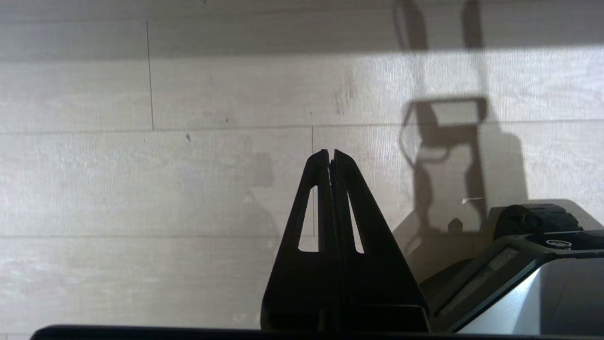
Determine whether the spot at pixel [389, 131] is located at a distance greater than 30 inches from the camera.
No
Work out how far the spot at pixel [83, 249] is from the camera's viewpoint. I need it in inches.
Roughly 22.8 inches
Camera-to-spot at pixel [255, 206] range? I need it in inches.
Roughly 21.8 inches
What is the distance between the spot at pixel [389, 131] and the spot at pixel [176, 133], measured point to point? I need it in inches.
Roughly 14.8 inches
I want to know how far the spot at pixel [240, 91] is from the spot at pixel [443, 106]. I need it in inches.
Roughly 13.7 inches
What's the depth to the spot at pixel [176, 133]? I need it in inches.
Roughly 21.6 inches
